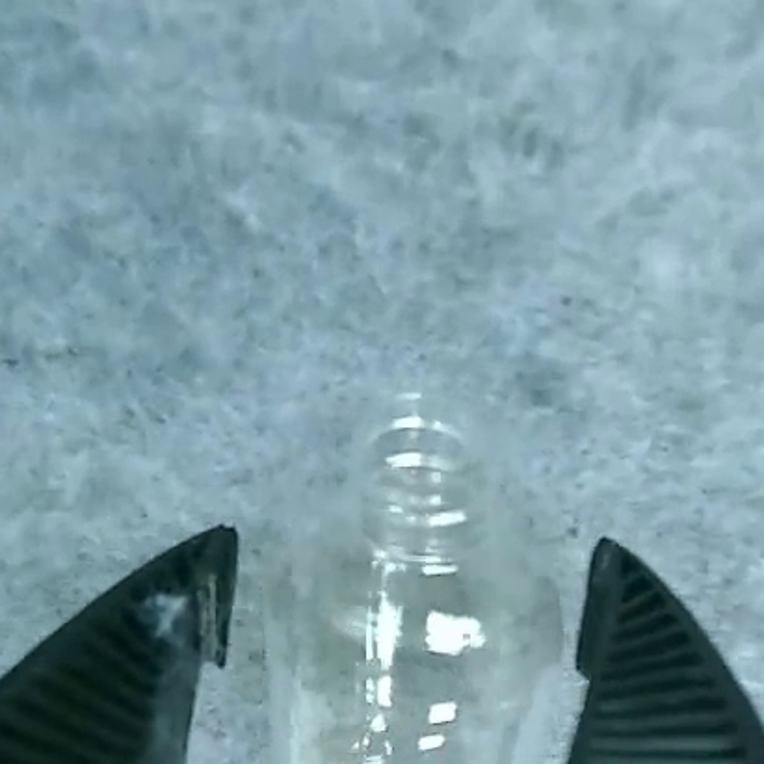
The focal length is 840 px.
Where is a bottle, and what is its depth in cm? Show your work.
Position in the image: (413, 625)
Edges: (266, 619), (560, 619)
Span in the image = 560 − 266 = 294 px
True span ≈ 5.0 cm
Distance = focal length × true span ÷ span in the image = 840 × 5.0 ÷ 294 = 14.3 cm
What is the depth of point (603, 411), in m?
0.118
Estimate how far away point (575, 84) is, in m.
0.095
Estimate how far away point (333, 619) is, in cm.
14.1
